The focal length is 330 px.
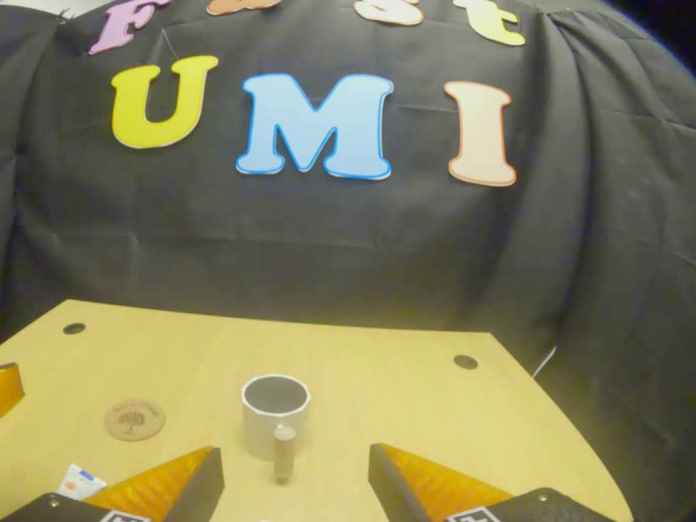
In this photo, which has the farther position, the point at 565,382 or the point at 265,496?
the point at 565,382

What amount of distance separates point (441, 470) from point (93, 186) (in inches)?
39.14

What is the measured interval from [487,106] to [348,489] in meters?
0.932

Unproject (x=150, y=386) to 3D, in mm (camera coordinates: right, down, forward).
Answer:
(-316, 225, 413)

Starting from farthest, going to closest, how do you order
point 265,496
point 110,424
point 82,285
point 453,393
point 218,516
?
point 82,285, point 453,393, point 110,424, point 265,496, point 218,516

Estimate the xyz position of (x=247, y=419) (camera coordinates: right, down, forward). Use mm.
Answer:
(-112, 205, 317)

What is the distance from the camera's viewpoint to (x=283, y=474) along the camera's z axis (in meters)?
0.279

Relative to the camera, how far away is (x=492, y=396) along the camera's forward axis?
52.8 centimetres

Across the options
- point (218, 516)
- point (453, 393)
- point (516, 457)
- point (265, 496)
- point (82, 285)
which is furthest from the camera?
point (82, 285)

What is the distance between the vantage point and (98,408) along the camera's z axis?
1.062 ft

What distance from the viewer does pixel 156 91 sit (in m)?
0.650

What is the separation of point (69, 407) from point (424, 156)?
89.7 centimetres

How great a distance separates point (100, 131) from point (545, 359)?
1.490m

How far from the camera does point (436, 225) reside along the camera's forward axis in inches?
29.57

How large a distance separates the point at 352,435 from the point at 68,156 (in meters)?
1.080

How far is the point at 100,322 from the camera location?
0.567 meters

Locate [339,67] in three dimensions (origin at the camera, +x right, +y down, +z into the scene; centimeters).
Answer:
(0.2, -55.6, 68.0)

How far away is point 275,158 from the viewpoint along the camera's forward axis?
71.5cm

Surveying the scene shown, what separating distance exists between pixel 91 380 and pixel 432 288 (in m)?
0.768

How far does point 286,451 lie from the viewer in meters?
0.271

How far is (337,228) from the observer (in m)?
0.750

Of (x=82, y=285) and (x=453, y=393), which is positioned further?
(x=82, y=285)
